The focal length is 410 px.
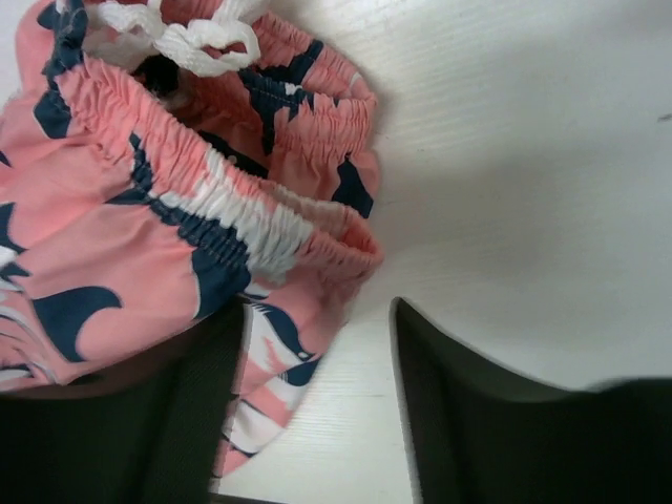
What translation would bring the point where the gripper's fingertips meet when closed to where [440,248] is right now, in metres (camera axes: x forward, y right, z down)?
(0.048, 0.056, -0.021)

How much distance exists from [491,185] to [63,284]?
16.2 centimetres

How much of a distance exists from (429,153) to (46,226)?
14.1 cm

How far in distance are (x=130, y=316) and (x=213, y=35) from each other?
0.09m

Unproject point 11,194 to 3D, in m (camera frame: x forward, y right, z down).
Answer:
(0.122, -0.098, -0.019)

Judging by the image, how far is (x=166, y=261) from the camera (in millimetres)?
118

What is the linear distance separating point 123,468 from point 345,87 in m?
0.14

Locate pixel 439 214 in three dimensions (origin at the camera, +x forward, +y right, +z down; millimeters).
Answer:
(188, 47, -20)

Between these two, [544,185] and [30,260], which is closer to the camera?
[30,260]

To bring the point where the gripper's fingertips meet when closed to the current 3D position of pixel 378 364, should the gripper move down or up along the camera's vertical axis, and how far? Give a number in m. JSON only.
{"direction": "down", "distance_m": 0.049}

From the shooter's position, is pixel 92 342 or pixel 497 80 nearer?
pixel 92 342

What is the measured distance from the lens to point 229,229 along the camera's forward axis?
11.4 cm

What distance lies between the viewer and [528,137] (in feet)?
0.52

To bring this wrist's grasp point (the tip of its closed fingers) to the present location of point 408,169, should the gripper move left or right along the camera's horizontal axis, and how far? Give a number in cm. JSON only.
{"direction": "right", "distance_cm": 3.8}

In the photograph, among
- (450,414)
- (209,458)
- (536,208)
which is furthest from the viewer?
(536,208)

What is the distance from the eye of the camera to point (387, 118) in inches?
6.75

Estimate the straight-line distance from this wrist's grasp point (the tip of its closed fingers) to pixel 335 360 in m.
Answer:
0.12

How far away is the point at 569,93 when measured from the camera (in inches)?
5.79

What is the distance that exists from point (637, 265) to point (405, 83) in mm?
124

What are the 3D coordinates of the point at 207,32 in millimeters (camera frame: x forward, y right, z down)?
(130, -41, -72)

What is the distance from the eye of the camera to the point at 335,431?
30.6 cm

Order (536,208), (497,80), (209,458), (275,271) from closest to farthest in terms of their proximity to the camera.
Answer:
(209,458) < (275,271) < (497,80) < (536,208)

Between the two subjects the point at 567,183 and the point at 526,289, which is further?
the point at 526,289

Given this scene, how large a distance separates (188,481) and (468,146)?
0.494ft

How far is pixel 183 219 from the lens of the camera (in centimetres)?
11.4

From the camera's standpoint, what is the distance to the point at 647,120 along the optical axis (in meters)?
0.14

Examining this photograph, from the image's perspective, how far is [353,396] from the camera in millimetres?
278
